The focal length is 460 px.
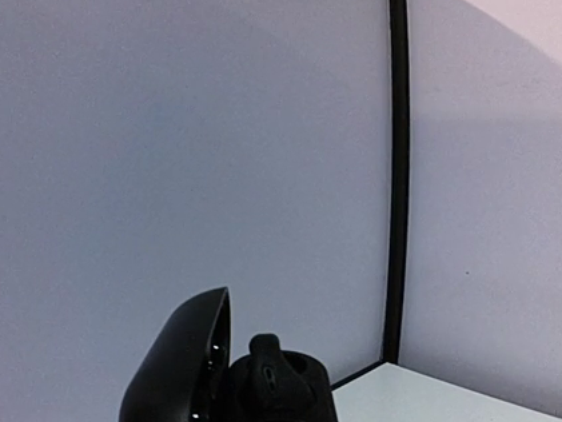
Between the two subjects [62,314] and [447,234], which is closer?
[62,314]

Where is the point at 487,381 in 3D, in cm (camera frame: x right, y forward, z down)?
(44.8, 86.8, 35.8)

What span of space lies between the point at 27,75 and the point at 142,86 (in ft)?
0.524

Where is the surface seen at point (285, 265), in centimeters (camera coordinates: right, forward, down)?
(0.7, 80.1, 9.5)

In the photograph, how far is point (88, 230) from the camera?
1.839 ft

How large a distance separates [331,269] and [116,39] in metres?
0.571

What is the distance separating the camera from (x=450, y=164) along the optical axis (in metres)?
0.915

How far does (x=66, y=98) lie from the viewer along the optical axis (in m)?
0.522

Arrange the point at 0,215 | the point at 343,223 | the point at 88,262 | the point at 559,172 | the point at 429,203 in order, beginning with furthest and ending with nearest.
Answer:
the point at 429,203 → the point at 343,223 → the point at 559,172 → the point at 88,262 → the point at 0,215

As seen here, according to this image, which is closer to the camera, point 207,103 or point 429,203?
point 207,103

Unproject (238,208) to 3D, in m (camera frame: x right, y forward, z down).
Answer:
(-0.067, 0.721, -0.003)

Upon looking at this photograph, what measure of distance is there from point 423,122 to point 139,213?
643 millimetres

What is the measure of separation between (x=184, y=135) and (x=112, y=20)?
19.5 cm

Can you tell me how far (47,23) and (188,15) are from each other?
21.2cm

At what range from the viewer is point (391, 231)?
1.016 m

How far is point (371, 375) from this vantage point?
0.942 m

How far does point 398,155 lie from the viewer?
99.1cm

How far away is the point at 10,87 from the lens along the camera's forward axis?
18.62 inches

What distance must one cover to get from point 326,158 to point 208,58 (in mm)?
300

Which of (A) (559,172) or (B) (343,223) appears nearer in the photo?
(A) (559,172)

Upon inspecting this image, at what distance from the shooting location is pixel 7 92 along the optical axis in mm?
471

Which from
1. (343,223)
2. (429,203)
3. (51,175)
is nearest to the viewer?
(51,175)

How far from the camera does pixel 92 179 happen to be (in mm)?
558
